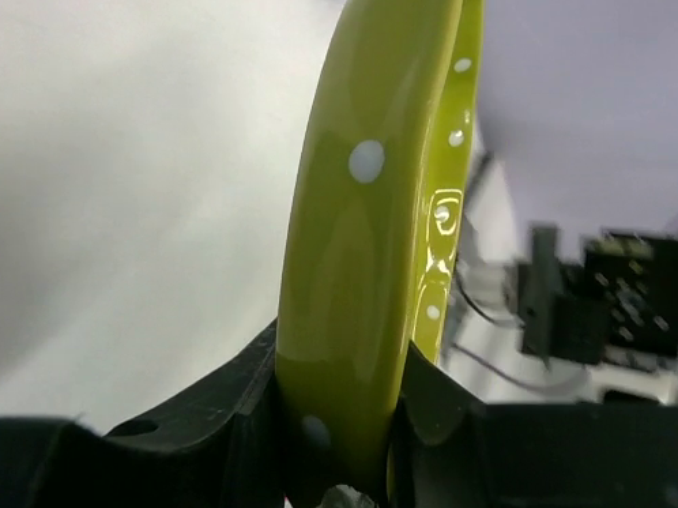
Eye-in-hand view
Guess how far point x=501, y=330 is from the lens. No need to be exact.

I'd say 93 centimeters.

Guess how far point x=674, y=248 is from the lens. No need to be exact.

I'd say 35 centimeters.

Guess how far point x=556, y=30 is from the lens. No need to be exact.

I'd say 76 centimeters.

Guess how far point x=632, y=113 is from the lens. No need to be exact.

I'd say 79 centimeters.

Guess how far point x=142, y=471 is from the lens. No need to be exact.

I'd say 5 centimeters.

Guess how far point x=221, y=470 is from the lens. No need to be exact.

I'd say 7 centimeters.

